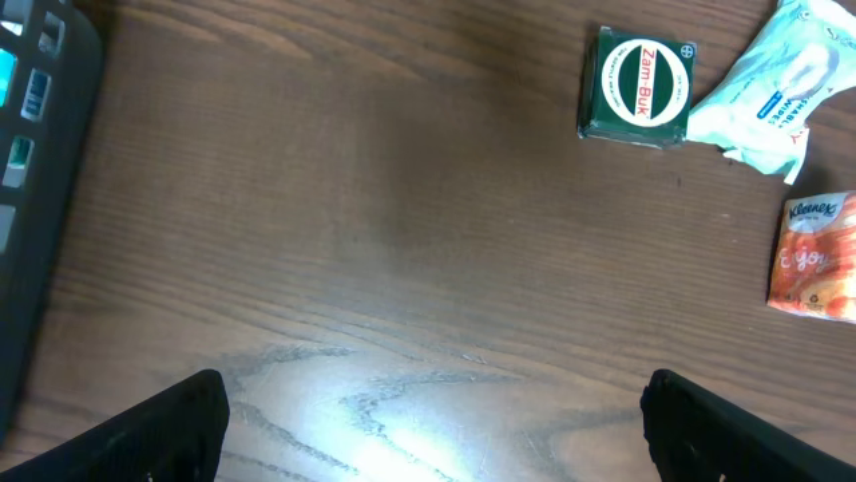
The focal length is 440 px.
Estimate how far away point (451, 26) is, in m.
0.292
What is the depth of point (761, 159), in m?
0.278
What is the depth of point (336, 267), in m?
0.279
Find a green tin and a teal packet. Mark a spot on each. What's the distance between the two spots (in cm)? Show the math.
Green tin: pixel (637, 72), depth ~ 26.5 cm
Teal packet: pixel (795, 67), depth ~ 26.3 cm
Offset across the image ~ 9.6 cm
Depth offset = 26.5 - 26.3 = 0.2 cm
Total distance = sqrt(offset across the image**2 + depth offset**2) = sqrt(9.6**2 + 0.2**2) = 9.6 cm
